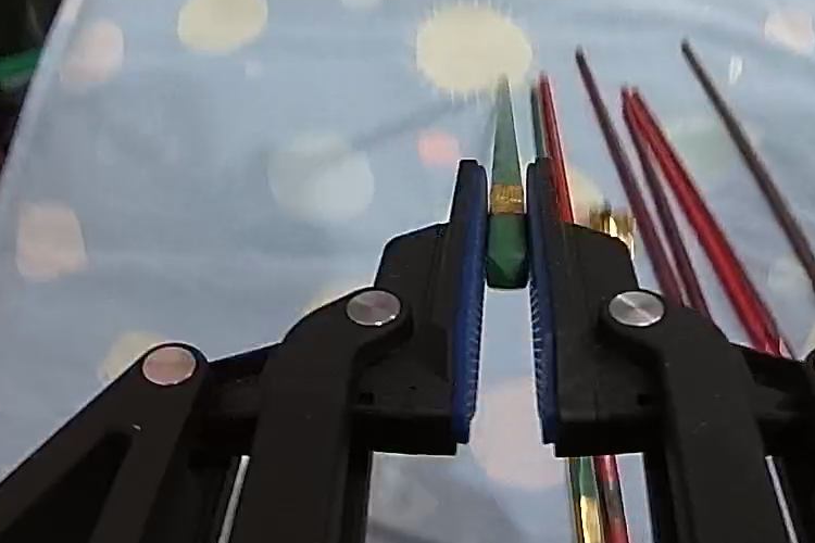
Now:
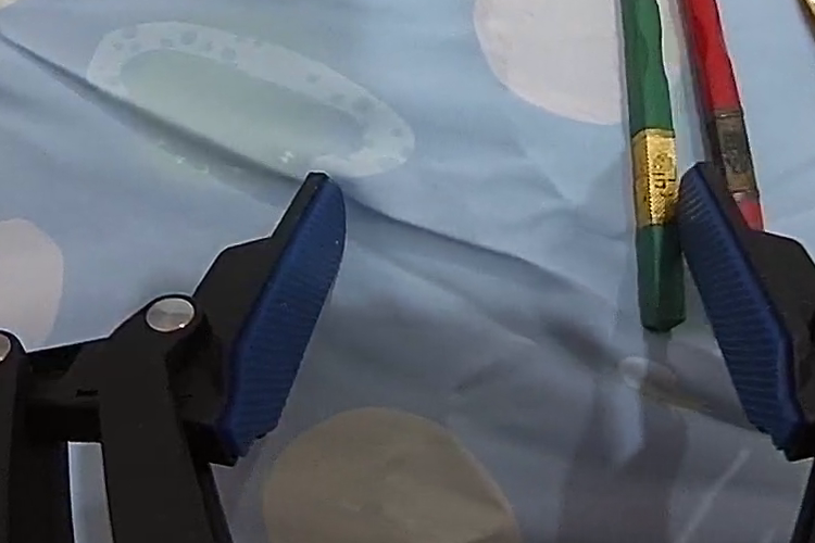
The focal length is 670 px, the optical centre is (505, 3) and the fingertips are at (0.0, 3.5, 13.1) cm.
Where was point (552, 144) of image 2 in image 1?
[512, 499]
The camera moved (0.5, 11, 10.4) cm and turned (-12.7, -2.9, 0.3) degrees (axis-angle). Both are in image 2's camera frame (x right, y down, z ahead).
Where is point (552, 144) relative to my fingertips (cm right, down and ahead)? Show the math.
Same point in image 1: (512, 499)
Lens distortion: too large to triangulate
Estimated depth ≈ 13.2 cm
Right of the camera = (x - centre x) * depth / focal length = (552 - 505) * 13.2 / 670 = 0.9 cm
Down from the camera = (y - centre y) * depth / focal length = (144 - 3) * 13.2 / 670 = 2.8 cm
From the fingertips = (right, down, depth) - fingertips = (0.9, 2.8, 13.2) - (0.0, 3.5, 13.1) = (0.9, -0.7, 0.1) cm
If I closed now, would that point be between the fingertips? yes
